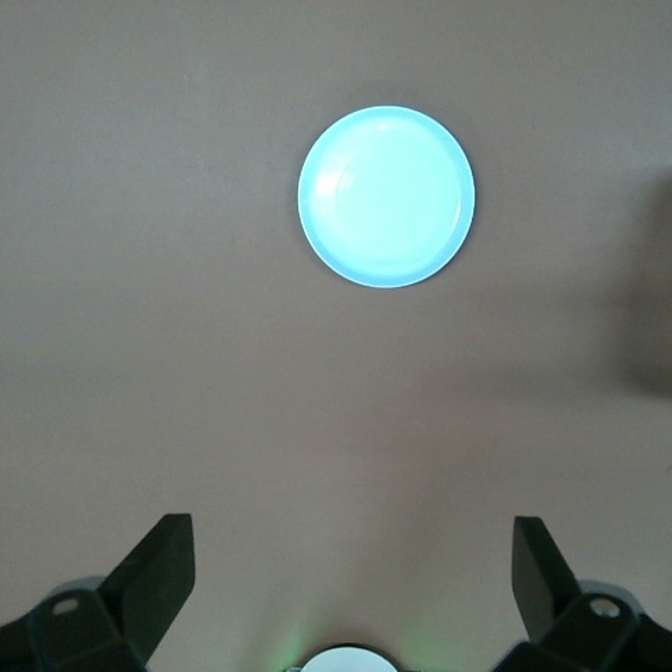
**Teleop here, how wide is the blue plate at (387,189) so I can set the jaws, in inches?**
7.3 in.

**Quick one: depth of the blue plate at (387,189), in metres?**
0.576 m.

